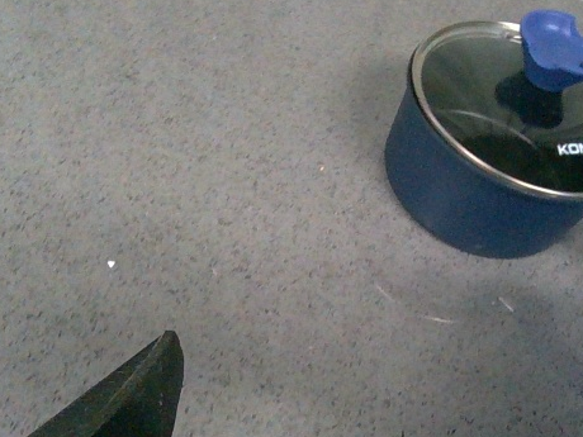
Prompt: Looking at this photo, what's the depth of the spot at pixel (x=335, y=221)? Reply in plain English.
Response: Somewhere near 35.4 centimetres.

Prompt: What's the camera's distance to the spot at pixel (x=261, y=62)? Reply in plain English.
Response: Estimated at 44.6 centimetres.

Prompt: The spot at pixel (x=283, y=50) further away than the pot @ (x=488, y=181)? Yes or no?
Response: yes

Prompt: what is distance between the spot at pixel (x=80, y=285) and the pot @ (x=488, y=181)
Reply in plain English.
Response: They're about 24.6 centimetres apart.

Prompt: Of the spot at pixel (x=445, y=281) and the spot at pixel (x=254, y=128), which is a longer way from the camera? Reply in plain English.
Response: The spot at pixel (x=254, y=128) lies farther out.

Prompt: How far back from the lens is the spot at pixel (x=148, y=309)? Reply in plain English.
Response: Its depth is about 29.9 centimetres.

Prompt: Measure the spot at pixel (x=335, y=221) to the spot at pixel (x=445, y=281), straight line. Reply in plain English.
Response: They're about 8.7 centimetres apart.

